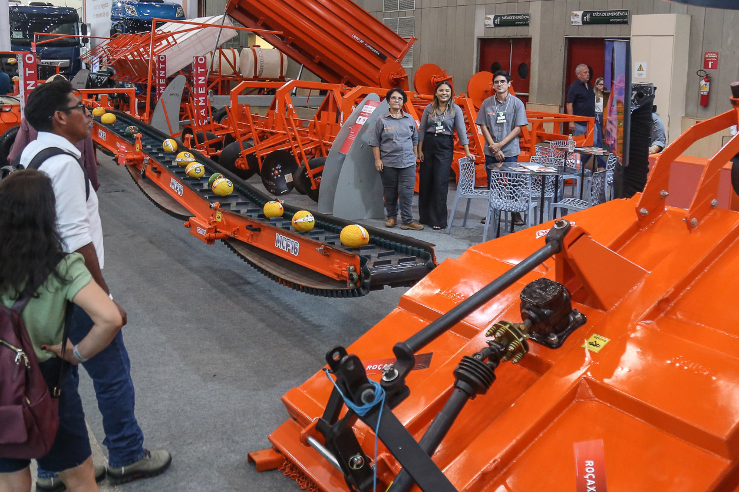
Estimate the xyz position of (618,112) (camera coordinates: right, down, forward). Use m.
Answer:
(2.03, -1.10, 6.23)

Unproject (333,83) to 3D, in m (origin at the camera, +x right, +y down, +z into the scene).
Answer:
(-0.55, -2.44, 11.30)

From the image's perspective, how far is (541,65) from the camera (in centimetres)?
1269

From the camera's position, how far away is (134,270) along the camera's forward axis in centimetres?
649

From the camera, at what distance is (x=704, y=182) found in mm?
2989

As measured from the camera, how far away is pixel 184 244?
24.2ft

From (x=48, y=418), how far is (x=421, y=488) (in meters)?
1.09

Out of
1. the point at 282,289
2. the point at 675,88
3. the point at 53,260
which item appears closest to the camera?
the point at 53,260

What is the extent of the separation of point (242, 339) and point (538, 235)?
7.41 ft

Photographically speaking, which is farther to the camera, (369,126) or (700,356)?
(369,126)

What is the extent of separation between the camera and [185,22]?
35.4 feet

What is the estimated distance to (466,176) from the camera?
785 cm

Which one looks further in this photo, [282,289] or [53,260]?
[282,289]

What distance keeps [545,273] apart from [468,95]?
7.71 metres

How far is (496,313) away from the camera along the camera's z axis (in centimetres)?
314

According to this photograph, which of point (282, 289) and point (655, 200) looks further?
point (282, 289)

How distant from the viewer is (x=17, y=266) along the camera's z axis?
2.16 meters

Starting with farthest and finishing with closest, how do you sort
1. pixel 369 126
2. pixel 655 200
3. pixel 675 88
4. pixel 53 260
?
pixel 675 88, pixel 369 126, pixel 655 200, pixel 53 260

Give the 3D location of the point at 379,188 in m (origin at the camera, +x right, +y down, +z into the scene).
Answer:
(0.11, -0.64, 8.36)

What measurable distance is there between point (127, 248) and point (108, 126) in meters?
1.40

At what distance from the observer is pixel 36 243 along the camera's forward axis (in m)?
2.19

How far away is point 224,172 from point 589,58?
25.1ft

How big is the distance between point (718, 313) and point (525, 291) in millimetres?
657
